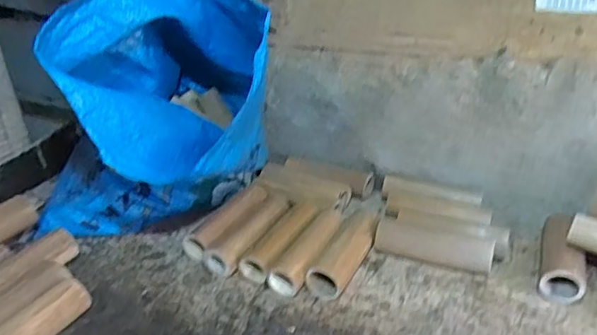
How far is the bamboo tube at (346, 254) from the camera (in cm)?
87.2
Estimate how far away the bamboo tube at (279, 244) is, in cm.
91.3
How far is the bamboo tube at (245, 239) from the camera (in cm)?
92.0
